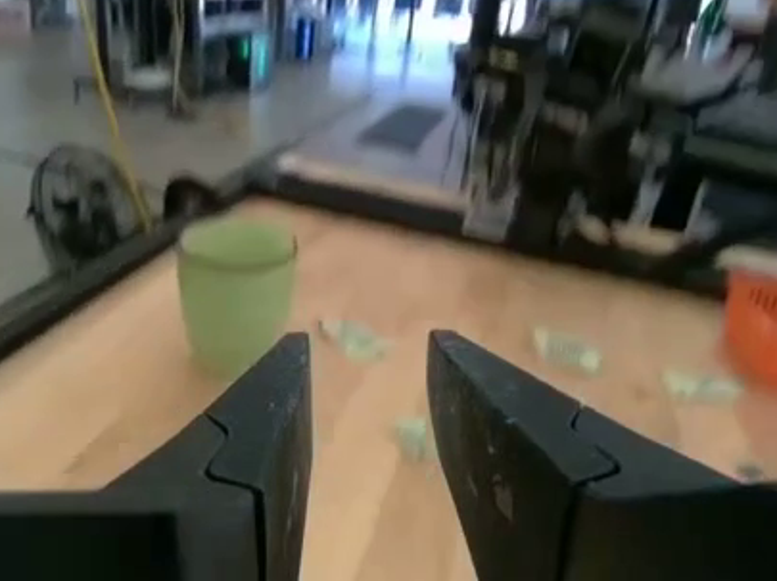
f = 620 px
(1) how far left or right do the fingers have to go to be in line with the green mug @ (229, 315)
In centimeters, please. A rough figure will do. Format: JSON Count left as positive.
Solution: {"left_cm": 7}
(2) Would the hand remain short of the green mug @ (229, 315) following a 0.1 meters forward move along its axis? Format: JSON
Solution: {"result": true}
